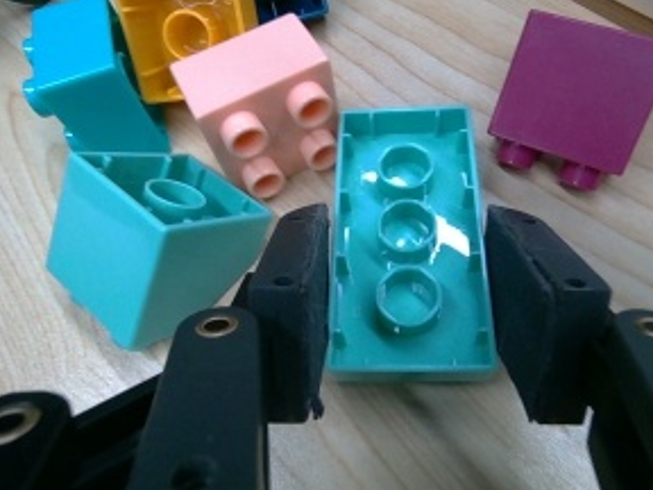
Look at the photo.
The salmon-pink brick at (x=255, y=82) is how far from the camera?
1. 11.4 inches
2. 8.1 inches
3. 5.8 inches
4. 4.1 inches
4
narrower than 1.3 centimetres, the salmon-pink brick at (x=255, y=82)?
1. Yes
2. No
2
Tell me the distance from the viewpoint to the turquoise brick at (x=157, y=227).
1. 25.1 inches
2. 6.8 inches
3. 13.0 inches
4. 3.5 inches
4
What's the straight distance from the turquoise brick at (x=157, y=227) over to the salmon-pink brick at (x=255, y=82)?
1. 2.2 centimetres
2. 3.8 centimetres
2
